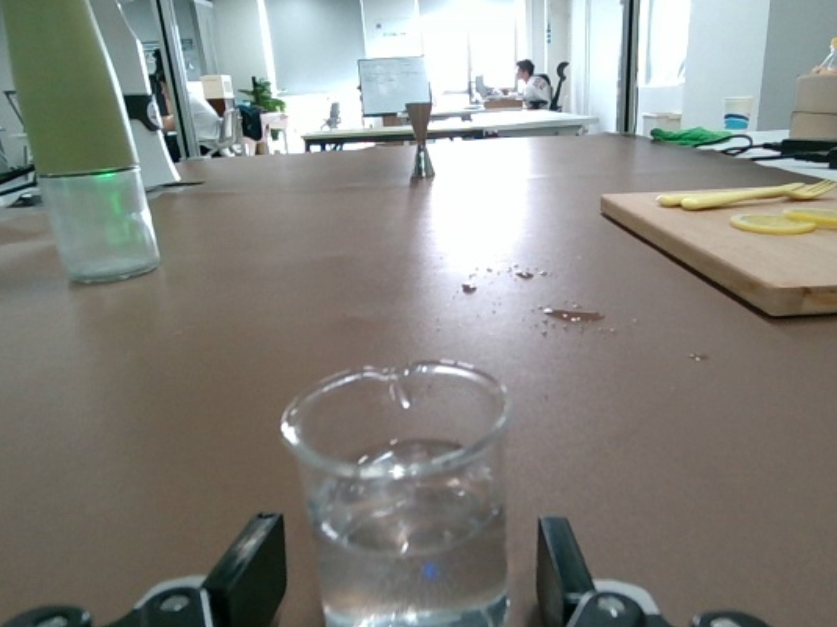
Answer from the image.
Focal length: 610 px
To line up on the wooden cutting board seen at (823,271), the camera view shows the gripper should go up.
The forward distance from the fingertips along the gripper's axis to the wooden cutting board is 0.186 m.
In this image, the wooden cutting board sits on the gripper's right.
